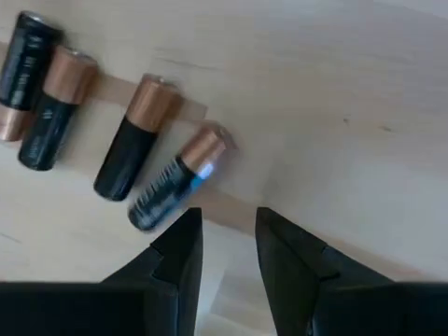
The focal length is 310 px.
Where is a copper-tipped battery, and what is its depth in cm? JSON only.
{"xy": [155, 98], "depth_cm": 10.3}
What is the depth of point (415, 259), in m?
0.11
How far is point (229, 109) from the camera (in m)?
0.11
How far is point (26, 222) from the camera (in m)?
0.14
